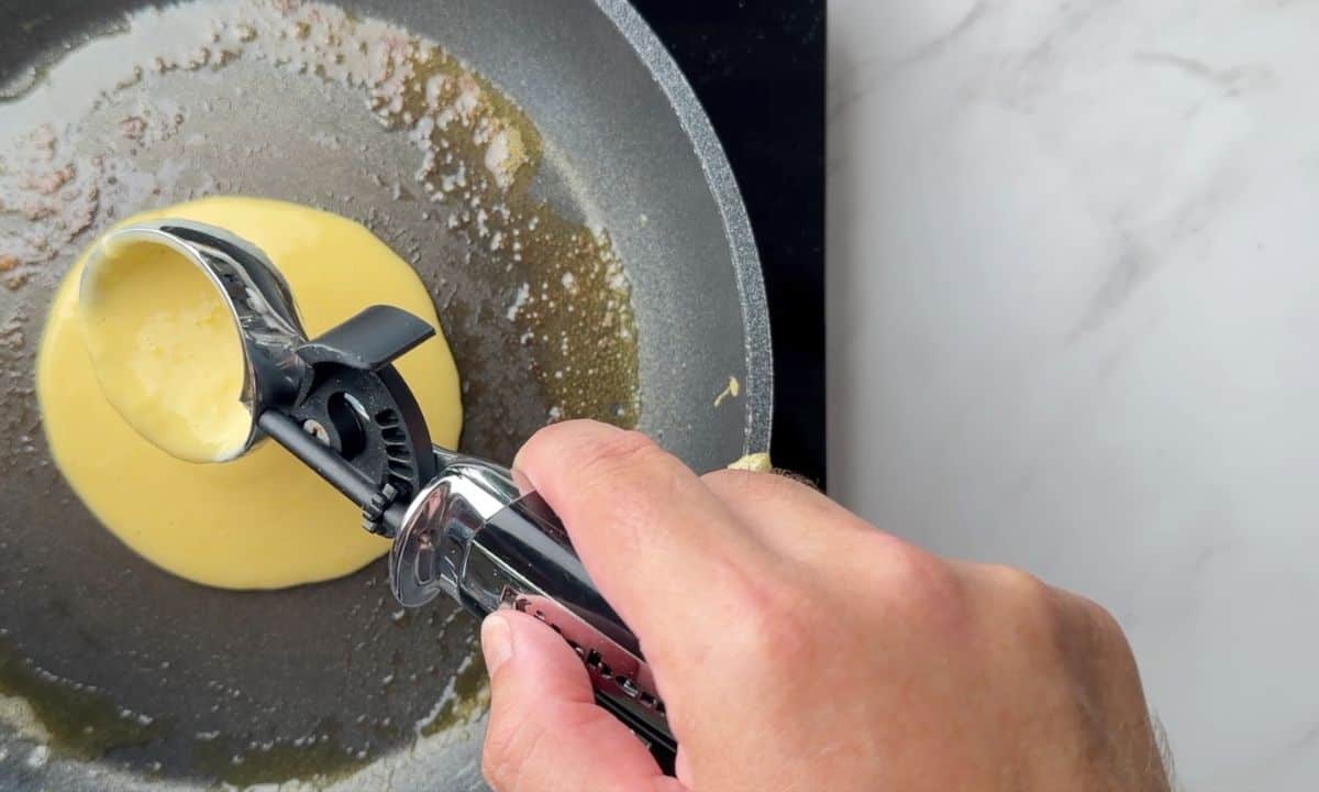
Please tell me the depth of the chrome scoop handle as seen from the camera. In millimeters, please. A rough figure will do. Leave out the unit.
260
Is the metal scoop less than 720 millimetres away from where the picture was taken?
Yes
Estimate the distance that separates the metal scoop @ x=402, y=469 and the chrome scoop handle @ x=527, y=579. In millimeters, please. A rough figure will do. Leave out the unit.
70
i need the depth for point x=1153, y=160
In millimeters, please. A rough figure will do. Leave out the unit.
429
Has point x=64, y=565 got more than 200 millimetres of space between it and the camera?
Yes
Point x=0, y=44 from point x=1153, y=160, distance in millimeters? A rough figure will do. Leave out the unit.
375
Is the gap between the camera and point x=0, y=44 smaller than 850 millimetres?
Yes
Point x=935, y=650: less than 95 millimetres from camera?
No
